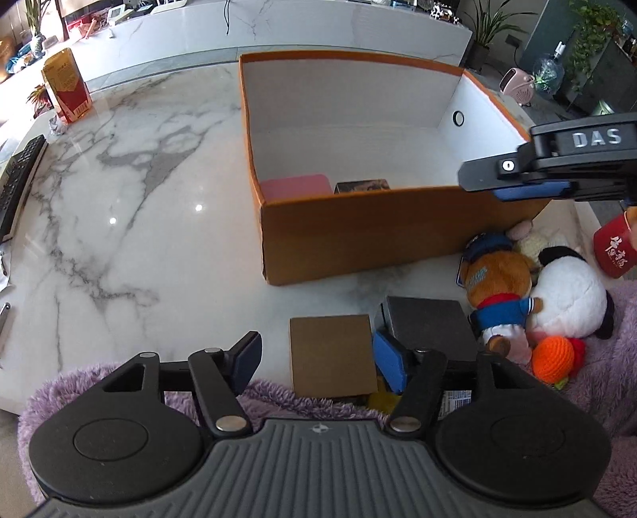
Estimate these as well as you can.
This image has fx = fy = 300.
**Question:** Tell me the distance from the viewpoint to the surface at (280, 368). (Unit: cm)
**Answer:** About 23.2 cm

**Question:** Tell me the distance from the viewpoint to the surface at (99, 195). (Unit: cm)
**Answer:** About 28.8 cm

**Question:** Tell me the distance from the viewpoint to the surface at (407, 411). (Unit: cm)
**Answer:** About 6.4 cm

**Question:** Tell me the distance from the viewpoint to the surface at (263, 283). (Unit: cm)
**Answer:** About 26.4 cm

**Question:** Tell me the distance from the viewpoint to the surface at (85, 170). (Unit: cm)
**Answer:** About 30.5 cm

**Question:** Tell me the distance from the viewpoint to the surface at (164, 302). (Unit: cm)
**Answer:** About 24.4 cm

